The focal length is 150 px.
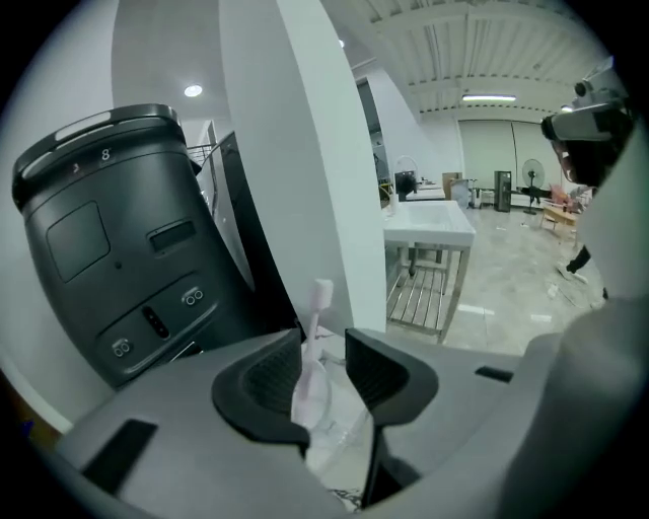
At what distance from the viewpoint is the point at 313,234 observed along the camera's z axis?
0.283 m

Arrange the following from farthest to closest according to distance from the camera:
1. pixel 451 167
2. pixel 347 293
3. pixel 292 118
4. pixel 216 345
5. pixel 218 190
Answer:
pixel 451 167 > pixel 218 190 > pixel 216 345 > pixel 347 293 > pixel 292 118

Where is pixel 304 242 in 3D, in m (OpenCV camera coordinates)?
(-0.040, -0.031, 0.308)

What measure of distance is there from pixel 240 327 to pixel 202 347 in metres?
0.137

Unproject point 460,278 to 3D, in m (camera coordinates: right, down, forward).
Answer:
(0.554, 0.083, 0.499)

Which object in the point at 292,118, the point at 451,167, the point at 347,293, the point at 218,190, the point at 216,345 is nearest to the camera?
the point at 292,118

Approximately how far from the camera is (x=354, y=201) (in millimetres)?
276

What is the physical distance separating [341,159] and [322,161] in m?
0.051

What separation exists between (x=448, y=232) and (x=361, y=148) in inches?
19.99

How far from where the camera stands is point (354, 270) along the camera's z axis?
30.5cm

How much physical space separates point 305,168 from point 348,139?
0.112 metres

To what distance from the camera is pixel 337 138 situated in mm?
220

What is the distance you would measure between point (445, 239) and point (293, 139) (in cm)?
64.9

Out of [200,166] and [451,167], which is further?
[451,167]

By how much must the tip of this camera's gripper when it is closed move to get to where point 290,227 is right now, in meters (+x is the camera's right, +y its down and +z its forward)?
(-0.079, -0.117, 0.202)

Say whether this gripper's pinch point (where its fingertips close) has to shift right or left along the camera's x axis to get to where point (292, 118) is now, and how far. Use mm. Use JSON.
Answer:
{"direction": "left", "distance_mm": 58}

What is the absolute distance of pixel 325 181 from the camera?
0.219 m

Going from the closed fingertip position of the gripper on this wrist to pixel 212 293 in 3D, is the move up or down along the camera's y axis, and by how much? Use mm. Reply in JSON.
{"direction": "down", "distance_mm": 51}

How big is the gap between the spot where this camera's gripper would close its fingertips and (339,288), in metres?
0.202

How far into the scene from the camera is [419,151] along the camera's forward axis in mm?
3750

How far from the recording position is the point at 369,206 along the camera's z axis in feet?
1.069

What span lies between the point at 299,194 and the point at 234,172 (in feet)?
1.613

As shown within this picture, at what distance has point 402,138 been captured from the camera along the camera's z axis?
3.746 metres

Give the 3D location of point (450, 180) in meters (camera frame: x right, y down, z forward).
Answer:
(3.964, -2.422, 3.700)

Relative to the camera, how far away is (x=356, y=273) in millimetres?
313

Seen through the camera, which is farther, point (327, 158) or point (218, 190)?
point (218, 190)

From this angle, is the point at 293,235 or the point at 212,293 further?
the point at 212,293
